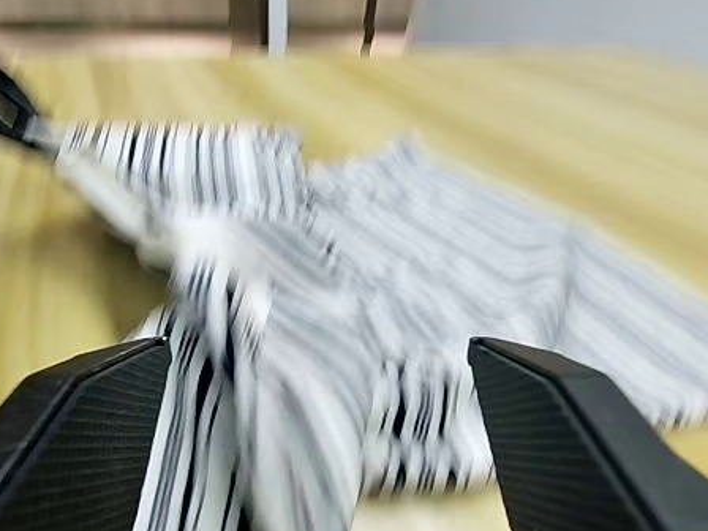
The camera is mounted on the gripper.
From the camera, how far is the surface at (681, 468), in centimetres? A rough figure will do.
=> 6
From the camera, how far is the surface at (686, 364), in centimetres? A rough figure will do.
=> 20
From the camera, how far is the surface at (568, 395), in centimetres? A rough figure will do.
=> 7
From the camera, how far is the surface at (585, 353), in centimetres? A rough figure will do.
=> 21
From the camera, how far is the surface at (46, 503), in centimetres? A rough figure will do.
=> 6
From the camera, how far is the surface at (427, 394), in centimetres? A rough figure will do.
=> 17
